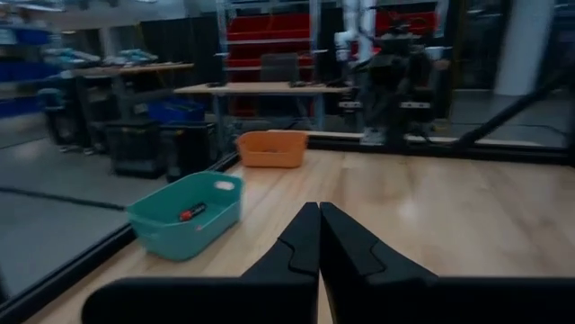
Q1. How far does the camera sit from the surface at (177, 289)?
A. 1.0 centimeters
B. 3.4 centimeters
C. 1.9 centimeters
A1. B

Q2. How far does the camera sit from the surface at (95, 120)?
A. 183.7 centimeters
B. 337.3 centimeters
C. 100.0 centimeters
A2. B

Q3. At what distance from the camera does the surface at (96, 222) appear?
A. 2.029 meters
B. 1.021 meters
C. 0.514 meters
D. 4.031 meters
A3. A

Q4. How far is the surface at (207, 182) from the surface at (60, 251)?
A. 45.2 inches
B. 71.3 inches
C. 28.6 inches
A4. B

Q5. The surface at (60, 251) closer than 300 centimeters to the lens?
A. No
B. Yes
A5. B

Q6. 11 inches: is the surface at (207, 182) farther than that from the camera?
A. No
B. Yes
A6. B

